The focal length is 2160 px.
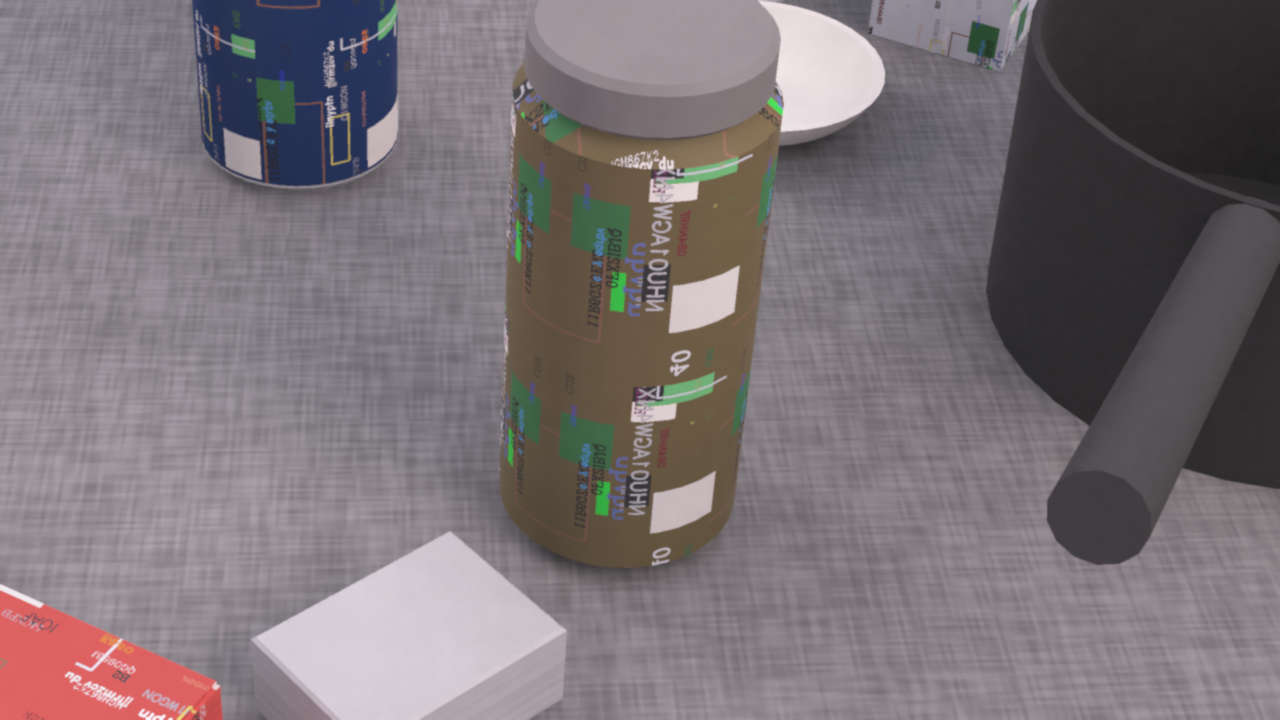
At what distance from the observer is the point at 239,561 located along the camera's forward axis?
58.0 centimetres

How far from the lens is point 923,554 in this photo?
1.969 ft

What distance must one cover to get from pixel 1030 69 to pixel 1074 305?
71mm

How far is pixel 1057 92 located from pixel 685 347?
15.2 centimetres

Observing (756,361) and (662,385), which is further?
(756,361)

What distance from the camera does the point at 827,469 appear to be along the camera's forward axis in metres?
0.626

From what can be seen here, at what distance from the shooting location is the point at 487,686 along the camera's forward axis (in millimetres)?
521

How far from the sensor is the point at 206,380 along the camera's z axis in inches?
25.14

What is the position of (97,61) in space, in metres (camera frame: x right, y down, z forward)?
(-0.194, -0.107, 0.773)

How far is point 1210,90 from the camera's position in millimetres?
736

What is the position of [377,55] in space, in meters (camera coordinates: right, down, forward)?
(-0.085, -0.099, 0.699)

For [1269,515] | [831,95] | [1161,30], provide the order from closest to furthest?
1. [1269,515]
2. [1161,30]
3. [831,95]

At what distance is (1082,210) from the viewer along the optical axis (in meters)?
0.617

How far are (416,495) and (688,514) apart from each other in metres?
0.082

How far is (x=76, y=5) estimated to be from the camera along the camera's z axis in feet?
2.634

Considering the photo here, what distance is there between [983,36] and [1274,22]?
11.8cm

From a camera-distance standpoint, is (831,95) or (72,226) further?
(831,95)
